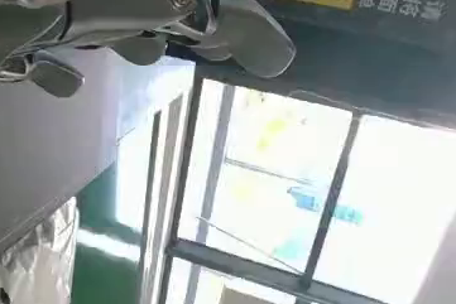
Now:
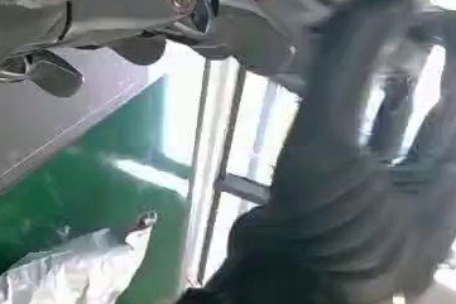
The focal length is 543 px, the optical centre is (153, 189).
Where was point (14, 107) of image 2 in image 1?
out of view
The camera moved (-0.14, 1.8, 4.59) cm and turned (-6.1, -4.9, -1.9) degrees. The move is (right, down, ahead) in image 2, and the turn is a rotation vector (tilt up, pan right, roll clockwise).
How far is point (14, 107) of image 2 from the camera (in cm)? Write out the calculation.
In image 1: out of view, so can't triangulate
Depth ≈ 36.0 cm
